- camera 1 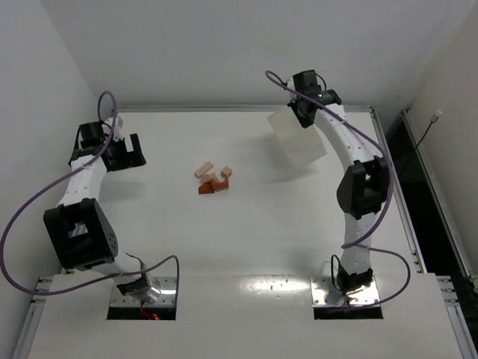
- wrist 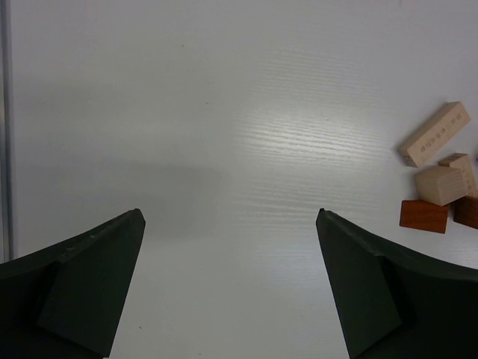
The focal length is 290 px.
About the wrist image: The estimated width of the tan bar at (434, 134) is 3.0 cm.
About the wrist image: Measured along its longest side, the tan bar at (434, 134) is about 7.9 cm.
